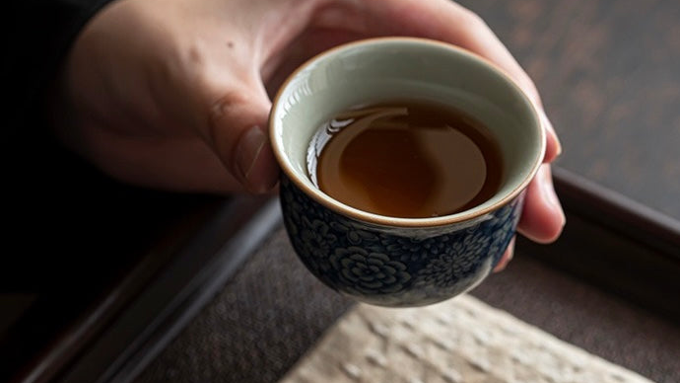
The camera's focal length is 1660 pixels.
Input: How wide should I open the fingers to get around the teacup at (382,237)?
A) 31.8 centimeters B) 6.9 centimeters C) 14.8 centimeters D) 68.3 centimeters
Output: B) 6.9 centimeters
Input: please estimate depth for the teacup at (382,237)
A) 19.4 centimeters B) 40.4 centimeters
Output: B) 40.4 centimeters
